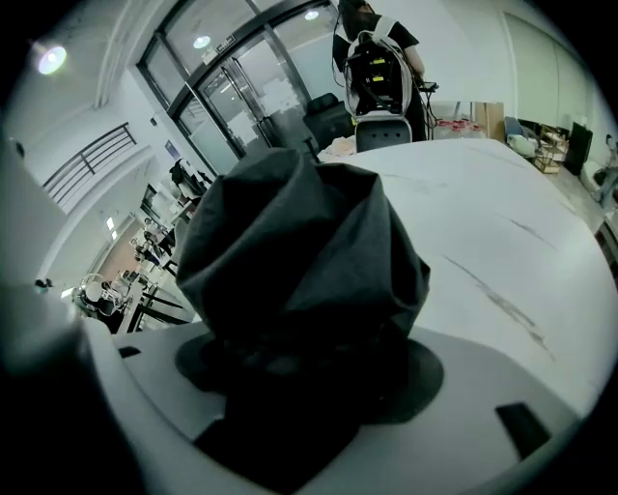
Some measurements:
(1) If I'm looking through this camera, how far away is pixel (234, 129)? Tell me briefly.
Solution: The camera is separated from pixel (234, 129) by 84.7 inches.
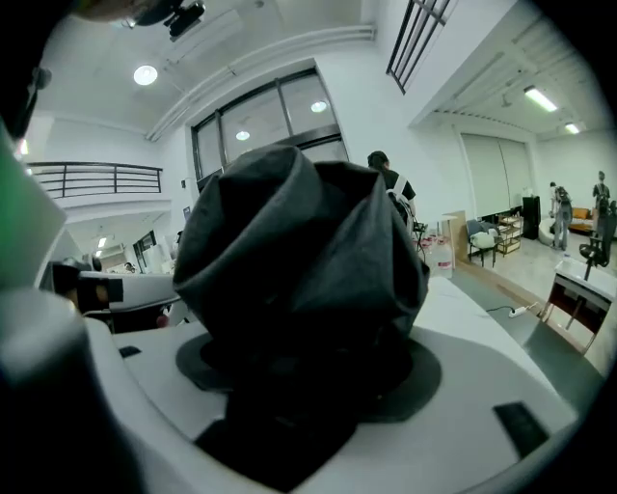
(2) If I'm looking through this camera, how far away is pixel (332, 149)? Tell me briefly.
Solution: The camera is separated from pixel (332, 149) by 98.1 inches.
